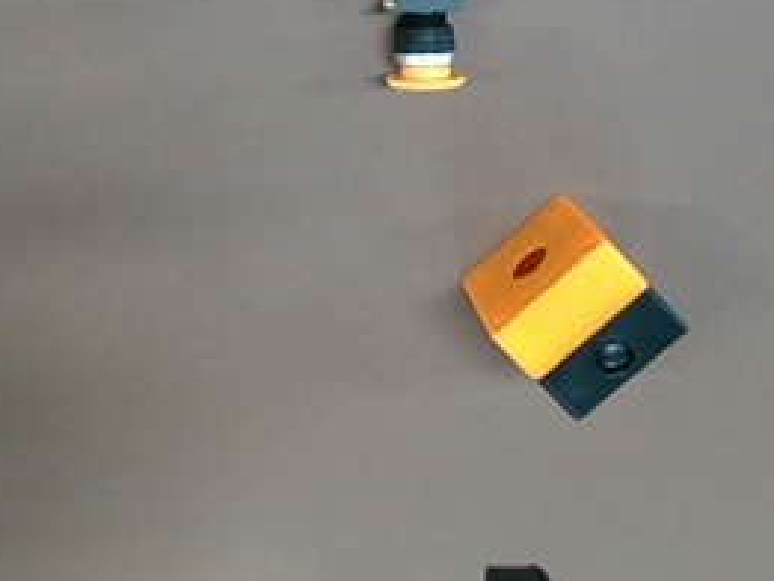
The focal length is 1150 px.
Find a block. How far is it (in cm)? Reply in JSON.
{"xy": [561, 300], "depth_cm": 54.7}
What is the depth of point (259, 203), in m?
0.610
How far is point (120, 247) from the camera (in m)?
0.616
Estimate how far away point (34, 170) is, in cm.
60.3
